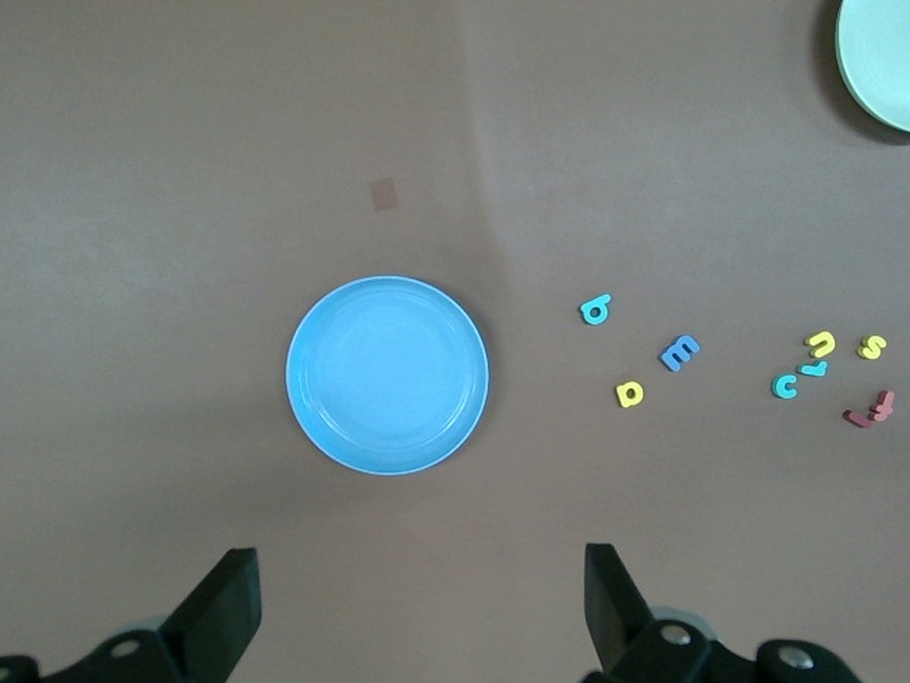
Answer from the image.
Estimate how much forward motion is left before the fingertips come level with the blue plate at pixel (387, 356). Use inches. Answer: 15.6 in
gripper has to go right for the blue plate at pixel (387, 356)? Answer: nope
